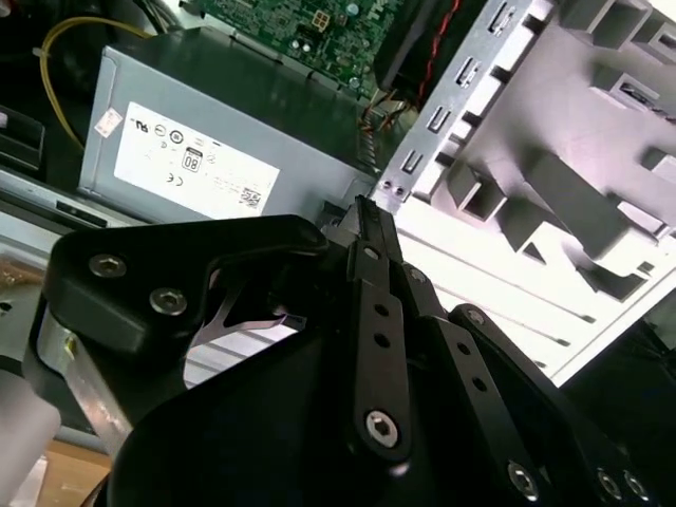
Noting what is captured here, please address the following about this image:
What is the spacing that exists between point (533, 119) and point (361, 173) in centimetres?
20.8

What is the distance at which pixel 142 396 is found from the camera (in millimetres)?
71

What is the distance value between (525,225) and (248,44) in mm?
272

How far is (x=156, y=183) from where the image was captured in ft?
0.720

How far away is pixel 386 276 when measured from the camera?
11.6cm

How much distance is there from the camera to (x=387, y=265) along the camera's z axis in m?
0.122

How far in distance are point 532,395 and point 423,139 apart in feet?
0.405

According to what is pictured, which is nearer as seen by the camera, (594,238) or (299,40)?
(594,238)

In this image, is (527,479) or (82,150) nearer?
(527,479)

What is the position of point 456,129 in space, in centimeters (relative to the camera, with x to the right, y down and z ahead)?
(10.2, -10.2, 35.3)

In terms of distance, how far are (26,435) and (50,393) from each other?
0.395 metres

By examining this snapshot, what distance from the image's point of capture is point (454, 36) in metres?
0.172

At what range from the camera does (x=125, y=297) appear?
2.88 inches

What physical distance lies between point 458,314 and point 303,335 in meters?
0.053

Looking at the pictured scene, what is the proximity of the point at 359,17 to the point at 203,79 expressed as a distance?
0.148 metres

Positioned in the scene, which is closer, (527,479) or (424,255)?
(527,479)

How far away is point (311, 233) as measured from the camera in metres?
0.124

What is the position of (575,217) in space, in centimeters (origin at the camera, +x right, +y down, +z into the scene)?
(16.4, -2.3, 28.5)

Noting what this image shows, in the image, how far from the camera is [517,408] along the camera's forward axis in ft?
0.324

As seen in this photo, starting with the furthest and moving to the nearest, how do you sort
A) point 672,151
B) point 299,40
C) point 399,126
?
point 672,151
point 299,40
point 399,126

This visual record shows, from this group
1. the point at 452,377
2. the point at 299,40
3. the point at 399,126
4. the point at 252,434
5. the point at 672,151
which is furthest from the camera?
the point at 672,151

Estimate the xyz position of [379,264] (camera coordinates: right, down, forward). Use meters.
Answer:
(0.012, 0.004, 0.121)

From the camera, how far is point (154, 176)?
0.217 meters
